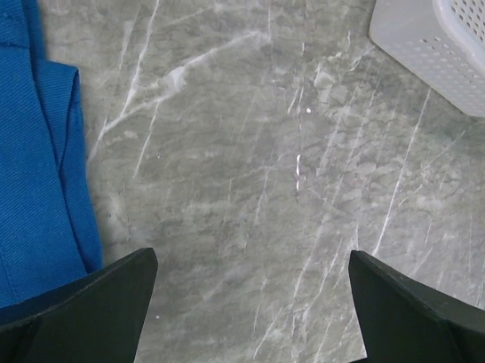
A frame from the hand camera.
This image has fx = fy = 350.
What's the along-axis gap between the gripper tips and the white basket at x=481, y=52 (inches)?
7.3 inches
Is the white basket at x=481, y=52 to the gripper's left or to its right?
Right
